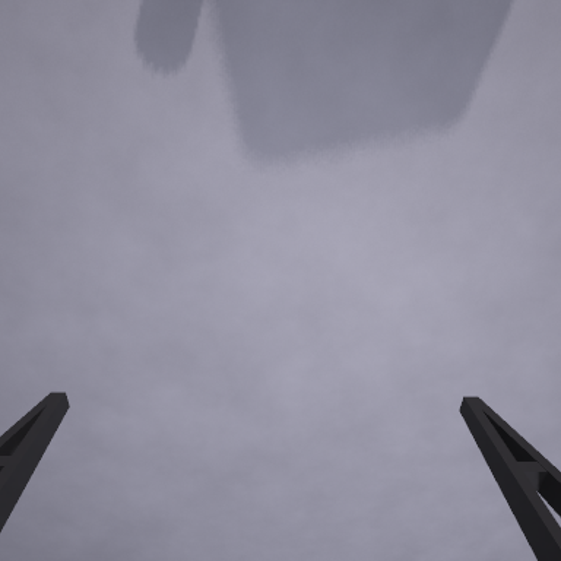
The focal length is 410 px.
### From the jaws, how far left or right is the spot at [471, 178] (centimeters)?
right: 12 centimeters

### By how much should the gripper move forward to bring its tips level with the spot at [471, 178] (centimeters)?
about 17 centimeters

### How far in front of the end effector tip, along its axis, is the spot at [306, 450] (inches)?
about 7 inches

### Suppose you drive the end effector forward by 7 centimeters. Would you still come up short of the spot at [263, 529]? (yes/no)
yes

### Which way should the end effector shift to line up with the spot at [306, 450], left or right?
right

